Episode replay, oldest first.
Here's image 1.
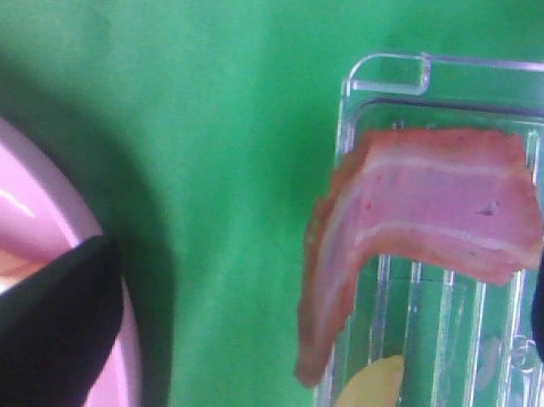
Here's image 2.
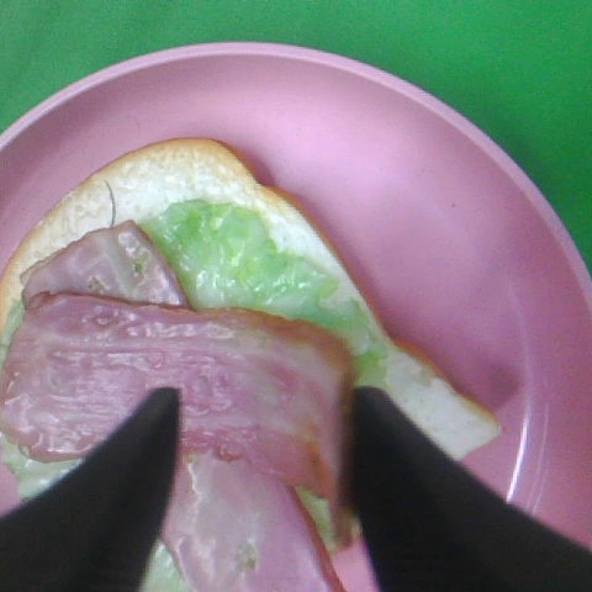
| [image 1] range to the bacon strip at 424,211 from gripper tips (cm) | 7.5 |
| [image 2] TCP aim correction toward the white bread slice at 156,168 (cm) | 3.1 left and 3.7 up |
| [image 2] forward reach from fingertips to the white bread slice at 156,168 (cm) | 7.8 |
